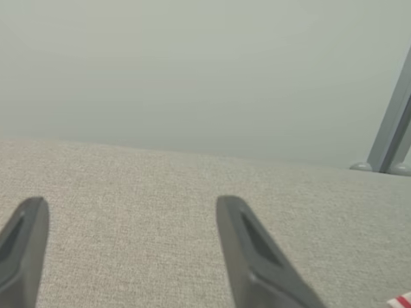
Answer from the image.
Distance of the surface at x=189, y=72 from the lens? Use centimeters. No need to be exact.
Approximately 70 centimetres
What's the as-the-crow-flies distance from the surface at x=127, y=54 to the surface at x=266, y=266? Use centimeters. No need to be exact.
Approximately 64 centimetres
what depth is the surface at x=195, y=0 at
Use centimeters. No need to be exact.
Approximately 65 centimetres
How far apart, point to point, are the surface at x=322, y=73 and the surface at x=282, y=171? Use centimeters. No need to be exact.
Approximately 34 centimetres
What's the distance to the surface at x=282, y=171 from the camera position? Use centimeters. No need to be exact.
Approximately 42 centimetres
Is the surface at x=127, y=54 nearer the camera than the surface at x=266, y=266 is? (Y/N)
N
